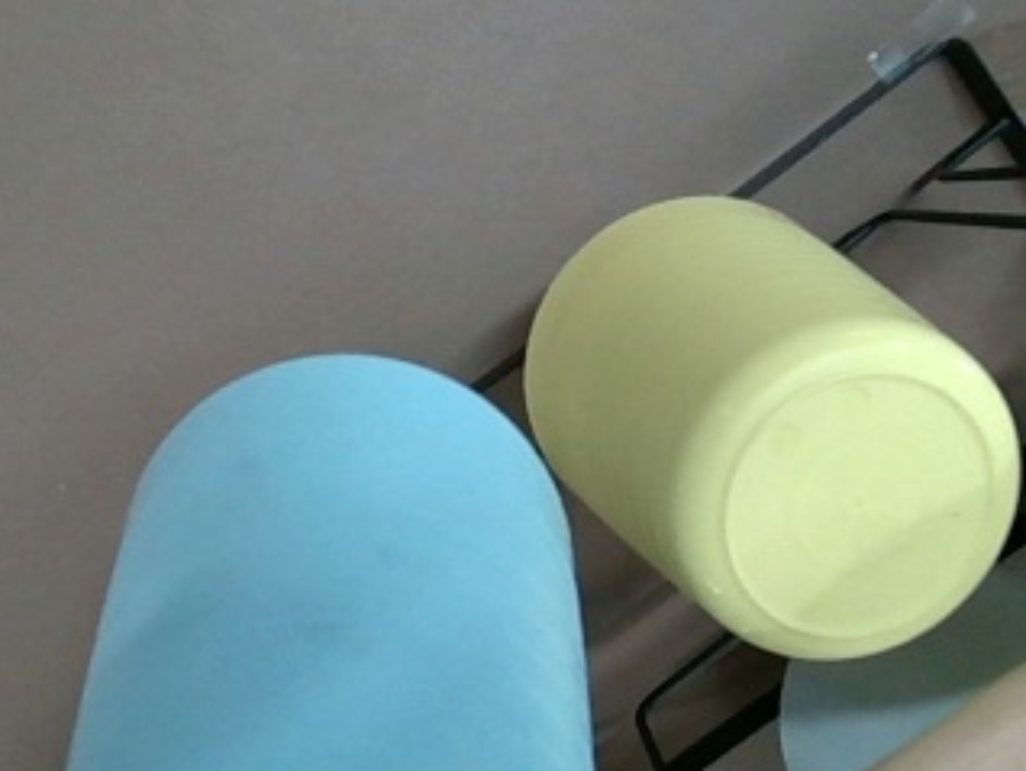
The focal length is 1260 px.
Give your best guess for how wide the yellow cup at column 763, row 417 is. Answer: Approx. 5.7 centimeters
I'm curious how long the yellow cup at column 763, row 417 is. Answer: Approx. 9.8 centimeters
